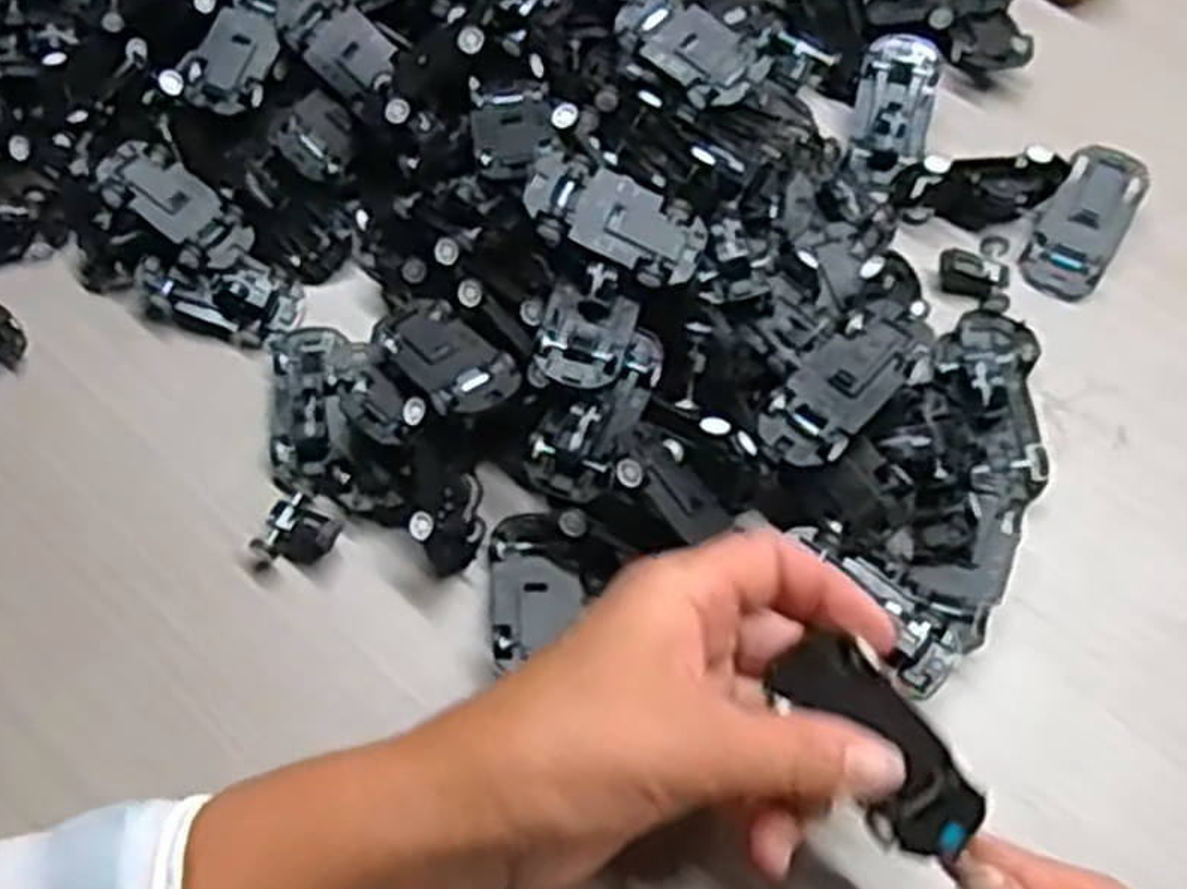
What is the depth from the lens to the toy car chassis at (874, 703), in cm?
31.3
